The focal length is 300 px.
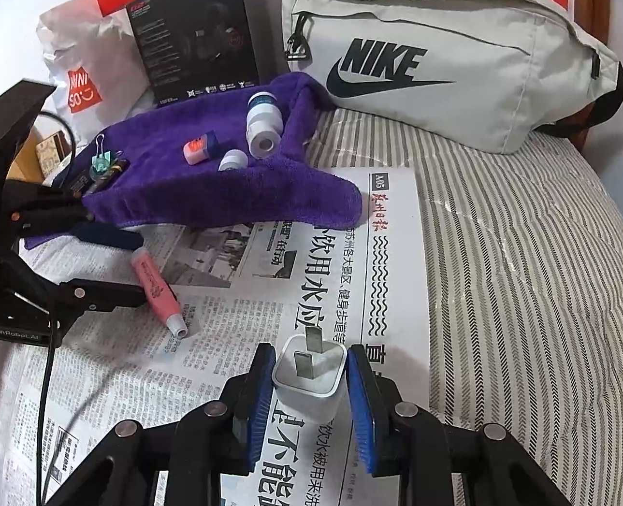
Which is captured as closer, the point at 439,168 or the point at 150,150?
the point at 439,168

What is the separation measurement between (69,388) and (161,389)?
0.264ft

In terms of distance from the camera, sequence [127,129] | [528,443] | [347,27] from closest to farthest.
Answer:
1. [528,443]
2. [347,27]
3. [127,129]

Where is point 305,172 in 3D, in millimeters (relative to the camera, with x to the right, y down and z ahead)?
(-4, -50, 182)

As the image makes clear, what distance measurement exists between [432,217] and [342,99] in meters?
0.20

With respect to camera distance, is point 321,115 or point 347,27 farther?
point 321,115

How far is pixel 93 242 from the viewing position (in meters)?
0.18

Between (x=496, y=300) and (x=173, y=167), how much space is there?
30.9cm

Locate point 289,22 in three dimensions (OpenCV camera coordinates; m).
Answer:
(-0.028, -0.293, 0.292)

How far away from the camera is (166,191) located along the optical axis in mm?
201

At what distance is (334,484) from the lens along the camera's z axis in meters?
0.10

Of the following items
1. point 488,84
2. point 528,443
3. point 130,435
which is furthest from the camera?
point 488,84

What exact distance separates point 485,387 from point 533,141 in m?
0.32

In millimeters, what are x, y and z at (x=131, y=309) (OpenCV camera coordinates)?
(-123, 36, 173)

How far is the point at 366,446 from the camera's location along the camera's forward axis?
0.222 feet

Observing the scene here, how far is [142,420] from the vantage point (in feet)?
0.40

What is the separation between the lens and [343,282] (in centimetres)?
16.8

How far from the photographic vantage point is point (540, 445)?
0.293 feet

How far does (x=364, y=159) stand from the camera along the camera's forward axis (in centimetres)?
25.1

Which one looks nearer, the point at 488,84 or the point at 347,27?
the point at 488,84

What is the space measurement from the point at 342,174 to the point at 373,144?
0.223ft

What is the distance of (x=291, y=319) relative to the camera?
156 millimetres

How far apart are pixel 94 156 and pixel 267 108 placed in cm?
26.1
